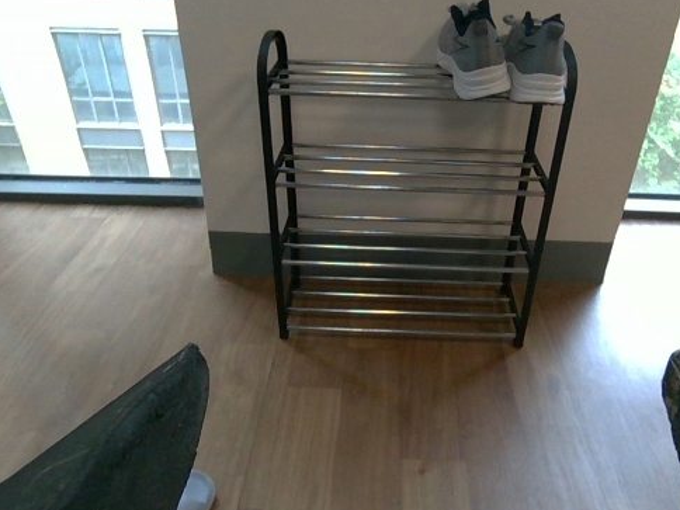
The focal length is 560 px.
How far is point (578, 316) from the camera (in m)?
1.153
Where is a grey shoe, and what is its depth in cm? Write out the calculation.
Pixel: (469, 48)
Opposite edges: (460, 7), (479, 97)
Size in pixels = sqrt((479 - 460)^2 + (97 - 7)^2) = 92 px
Real size ≈ 13.4 cm
Depth = focal length * real size / size in pixels = 560 * 13.4 / 92 = 81.6 cm
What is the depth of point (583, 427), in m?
0.910
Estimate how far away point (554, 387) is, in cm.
98.8
